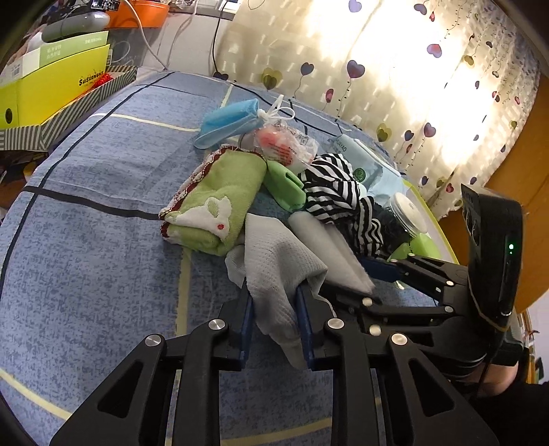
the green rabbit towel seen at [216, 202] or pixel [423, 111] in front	The green rabbit towel seen at [216, 202]
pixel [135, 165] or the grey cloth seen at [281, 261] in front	The grey cloth seen at [281, 261]
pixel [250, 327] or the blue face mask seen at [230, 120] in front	Pixel [250, 327]
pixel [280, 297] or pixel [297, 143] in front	Pixel [280, 297]
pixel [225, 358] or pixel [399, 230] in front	Pixel [225, 358]
